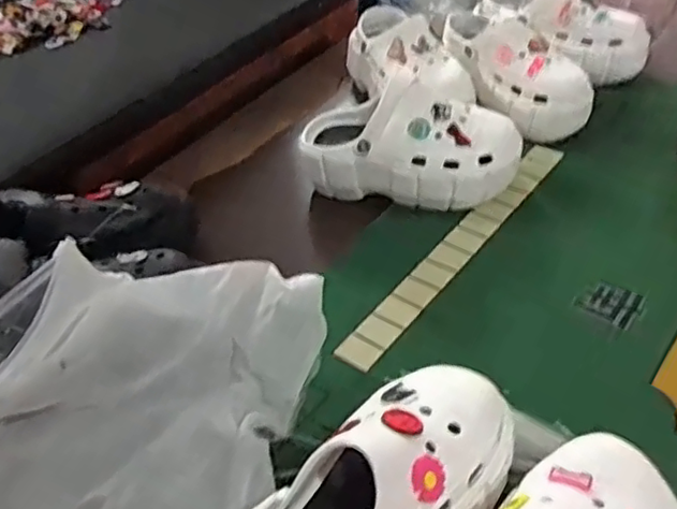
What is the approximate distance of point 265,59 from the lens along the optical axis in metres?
0.986

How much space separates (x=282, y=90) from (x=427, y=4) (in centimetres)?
52.0

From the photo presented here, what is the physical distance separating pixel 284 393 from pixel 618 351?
0.290m

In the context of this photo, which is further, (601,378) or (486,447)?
(601,378)

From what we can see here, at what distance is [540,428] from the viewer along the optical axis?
526mm

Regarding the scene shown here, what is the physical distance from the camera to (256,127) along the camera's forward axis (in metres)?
0.961

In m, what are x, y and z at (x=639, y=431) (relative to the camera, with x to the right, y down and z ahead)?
(0.236, 0.138, 0.517)

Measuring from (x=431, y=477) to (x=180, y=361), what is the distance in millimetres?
241

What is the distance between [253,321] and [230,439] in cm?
10.3

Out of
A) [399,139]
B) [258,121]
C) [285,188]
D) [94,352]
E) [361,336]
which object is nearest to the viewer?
[94,352]

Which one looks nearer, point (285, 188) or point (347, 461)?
point (347, 461)

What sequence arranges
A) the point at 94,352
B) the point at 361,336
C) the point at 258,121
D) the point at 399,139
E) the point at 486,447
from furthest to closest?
the point at 258,121
the point at 399,139
the point at 361,336
the point at 94,352
the point at 486,447

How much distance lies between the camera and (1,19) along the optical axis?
991 millimetres

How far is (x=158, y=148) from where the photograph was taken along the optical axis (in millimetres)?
883

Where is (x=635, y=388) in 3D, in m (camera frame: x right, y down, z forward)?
(0.245, 0.110, 0.545)

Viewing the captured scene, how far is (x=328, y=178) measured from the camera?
2.494ft

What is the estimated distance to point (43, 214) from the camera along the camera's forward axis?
0.614m

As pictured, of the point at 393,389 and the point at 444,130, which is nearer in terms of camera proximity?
the point at 393,389

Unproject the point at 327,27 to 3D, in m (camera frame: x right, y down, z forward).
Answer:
(-0.018, -0.375, 1.086)

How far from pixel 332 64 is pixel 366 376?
587 mm

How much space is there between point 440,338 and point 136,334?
10.49 inches

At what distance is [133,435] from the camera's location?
49.8cm

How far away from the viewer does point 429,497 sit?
0.401m
